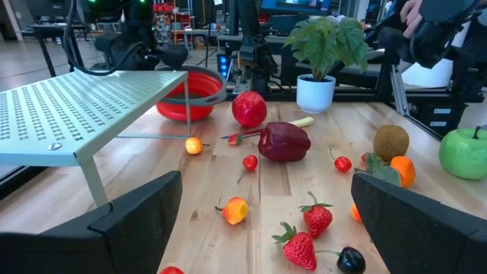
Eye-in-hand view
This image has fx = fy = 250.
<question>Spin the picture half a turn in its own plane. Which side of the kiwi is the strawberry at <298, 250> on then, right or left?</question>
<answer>right</answer>
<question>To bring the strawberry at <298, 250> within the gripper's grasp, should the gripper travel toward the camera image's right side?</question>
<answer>yes</answer>
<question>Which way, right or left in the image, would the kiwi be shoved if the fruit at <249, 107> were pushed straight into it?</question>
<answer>right</answer>
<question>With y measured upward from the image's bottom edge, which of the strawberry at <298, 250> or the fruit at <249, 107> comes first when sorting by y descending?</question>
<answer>the fruit</answer>
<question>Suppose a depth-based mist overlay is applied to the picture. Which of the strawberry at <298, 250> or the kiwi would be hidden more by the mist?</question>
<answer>the kiwi</answer>
